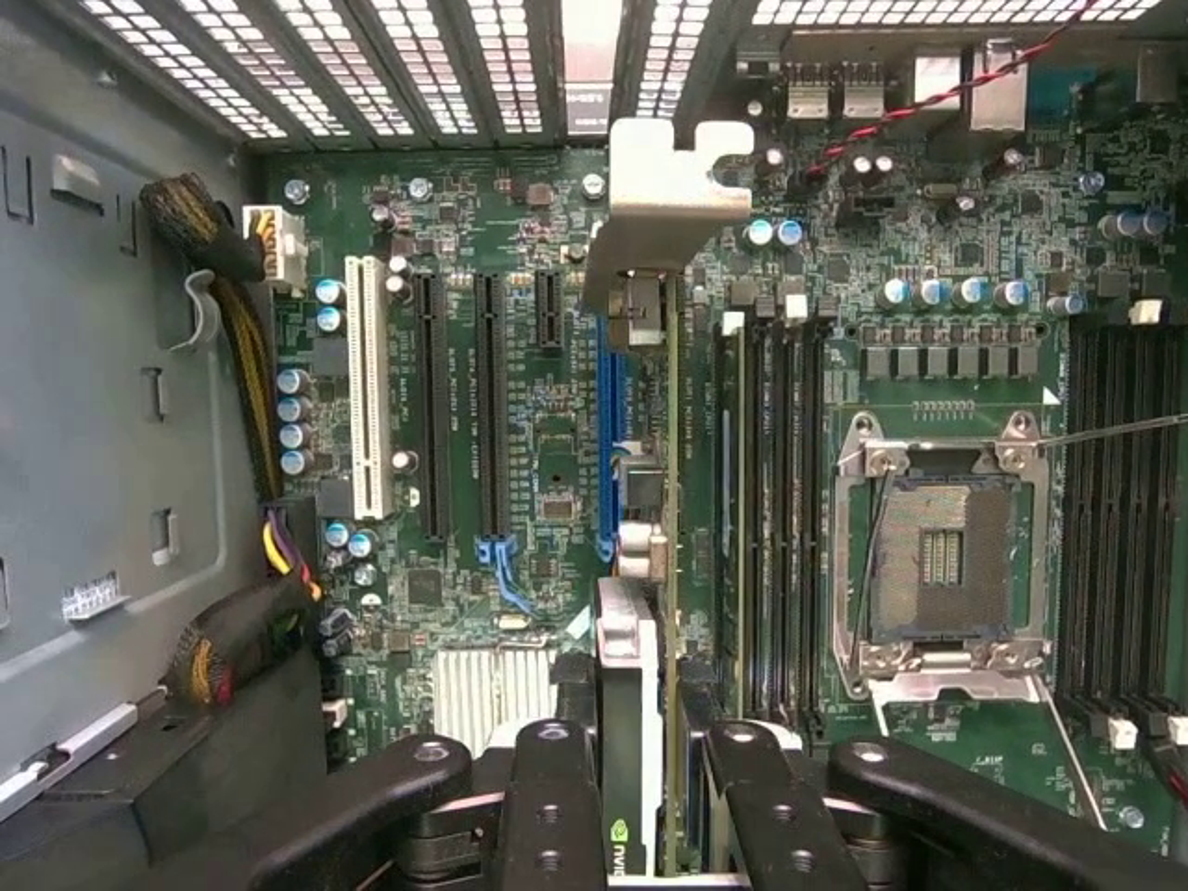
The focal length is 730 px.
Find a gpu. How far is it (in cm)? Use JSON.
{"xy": [630, 650], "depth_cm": 13.9}
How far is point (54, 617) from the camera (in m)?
0.16
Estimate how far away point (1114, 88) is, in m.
0.23
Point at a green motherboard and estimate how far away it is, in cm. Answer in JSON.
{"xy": [522, 427], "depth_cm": 25.3}
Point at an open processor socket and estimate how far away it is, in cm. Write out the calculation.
Location: (938, 557)
Edge pixels: (940, 440), (940, 689)
Size in pixels = 689 - 440 = 249 px
Actual size: about 8.6 cm
Distance = focal length * actual size / size in pixels = 730 * 8.6 / 249 = 25.2 cm
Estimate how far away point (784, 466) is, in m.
0.25
